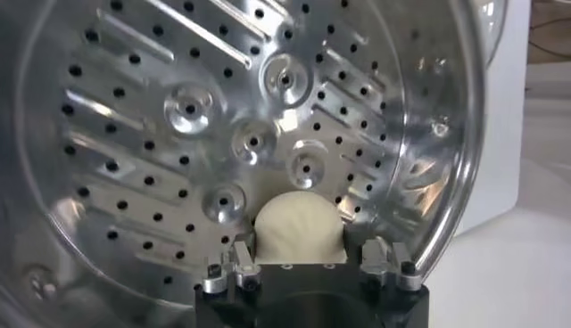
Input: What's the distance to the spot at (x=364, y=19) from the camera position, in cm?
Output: Close to 22.8 cm.
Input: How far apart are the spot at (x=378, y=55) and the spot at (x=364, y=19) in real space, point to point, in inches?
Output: roughly 1.2 in
